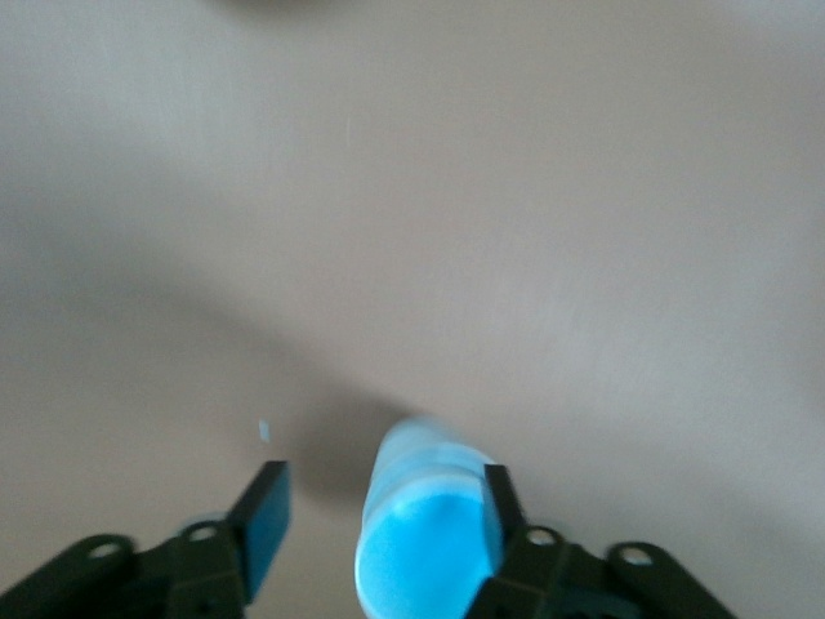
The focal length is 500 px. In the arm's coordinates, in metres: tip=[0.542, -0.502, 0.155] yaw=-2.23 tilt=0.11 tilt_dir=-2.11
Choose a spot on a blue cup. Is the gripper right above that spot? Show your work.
Blue cup: pixel (422, 557)
Going straight down, the gripper lands at: (373, 395)
Offset right in the picture ≈ 0.014 m
Offset up in the picture ≈ -0.030 m
Picture right, in the arm's axes = (cos(yaw), sin(yaw)) = (cos(-2.23), sin(-2.23)) = (-0.612, -0.790)
Picture up, in the arm's axes = (-sin(yaw), cos(yaw)) = (0.790, -0.612)
Move = offset right * picture right + offset up * picture up = 0.014 * (-0.612, -0.790) + (-0.030) * (0.790, -0.612) = (-0.032, 0.007) m
Target = tip + move = (0.542, -0.502) + (-0.032, 0.007) = (0.510, -0.495) m
Length of the move = sqrt((-0.032)^2 + 0.007^2) = 0.033 m
Lined up (within 0.02 m)? 0.033 >= 0.02, so no
